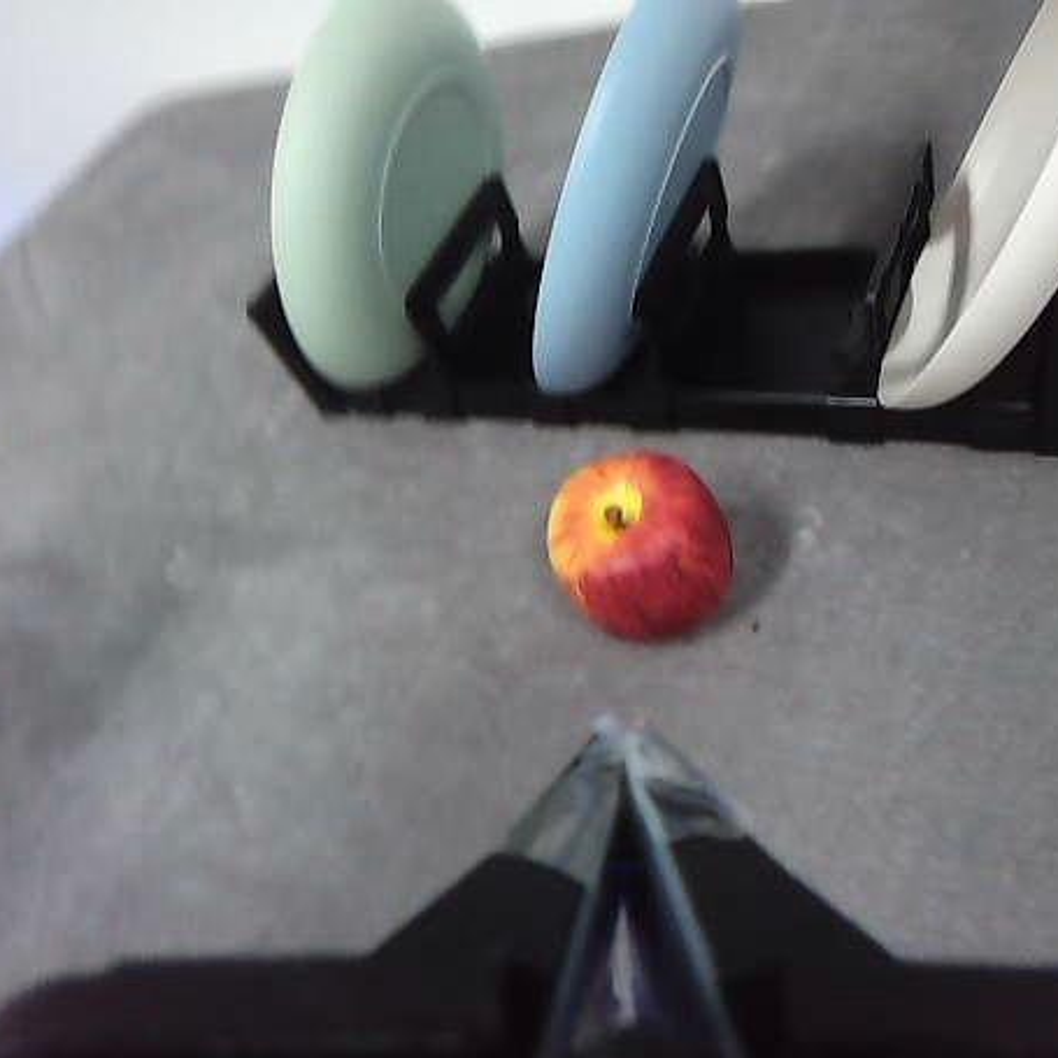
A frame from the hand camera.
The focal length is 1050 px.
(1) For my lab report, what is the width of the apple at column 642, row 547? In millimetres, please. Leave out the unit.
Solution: 67
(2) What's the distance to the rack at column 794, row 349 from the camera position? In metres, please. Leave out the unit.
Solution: 0.504
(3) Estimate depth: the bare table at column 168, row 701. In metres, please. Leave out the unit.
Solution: 0.494
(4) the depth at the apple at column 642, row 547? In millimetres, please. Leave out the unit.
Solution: 386
